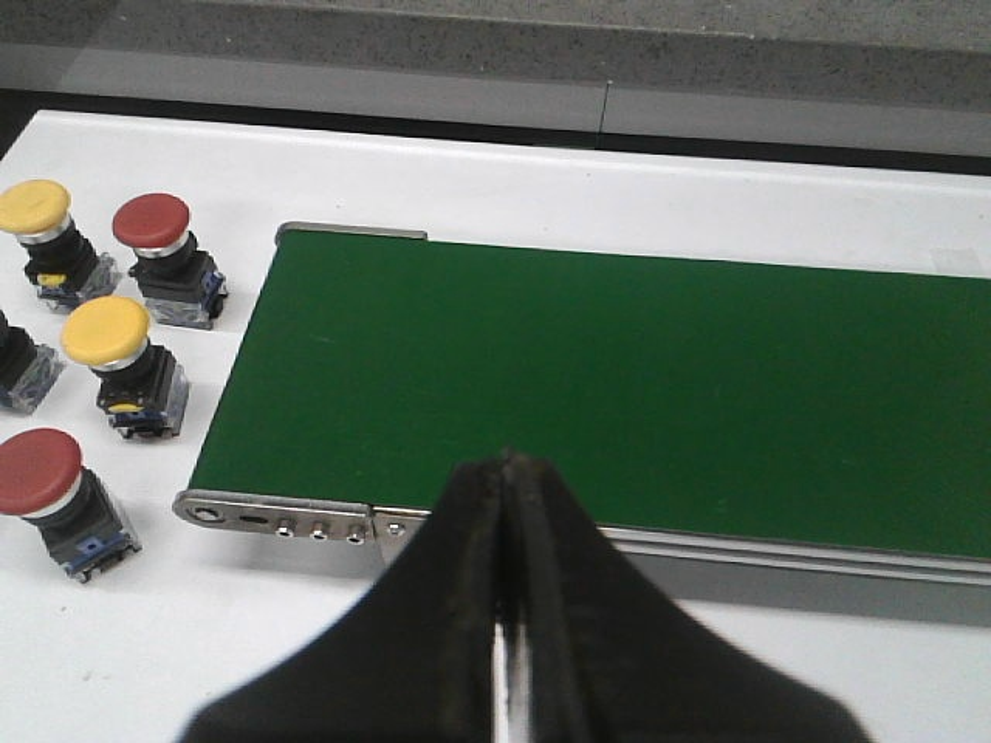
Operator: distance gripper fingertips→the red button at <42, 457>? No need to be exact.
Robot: 27 centimeters
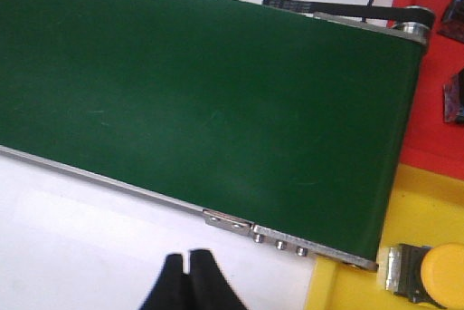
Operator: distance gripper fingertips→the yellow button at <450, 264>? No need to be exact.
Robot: 20 centimeters
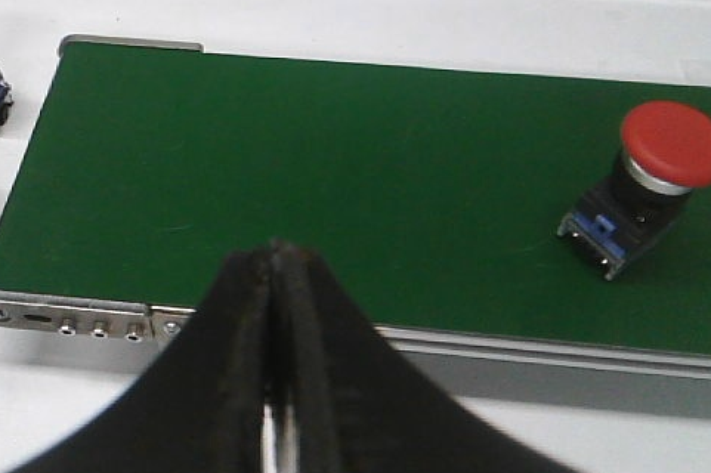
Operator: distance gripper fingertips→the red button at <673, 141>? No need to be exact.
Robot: 24 centimeters
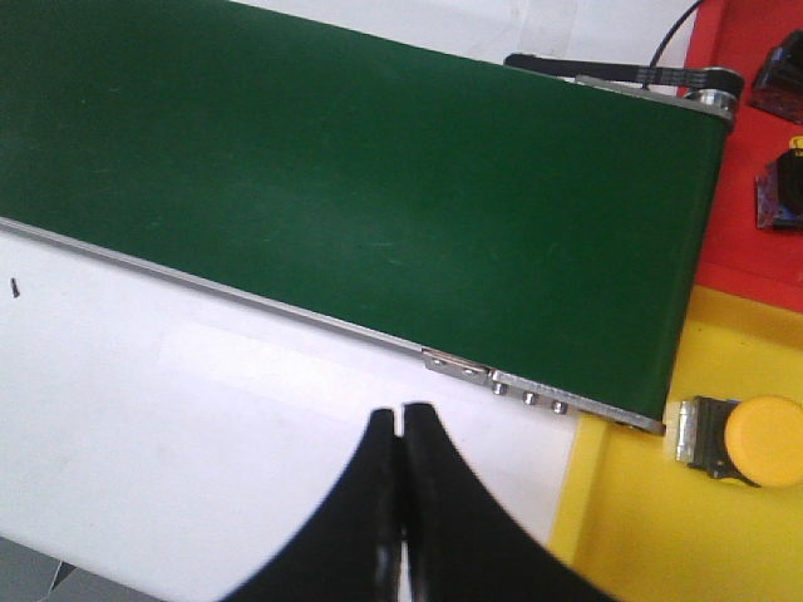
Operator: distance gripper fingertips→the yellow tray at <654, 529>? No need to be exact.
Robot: 25 centimeters
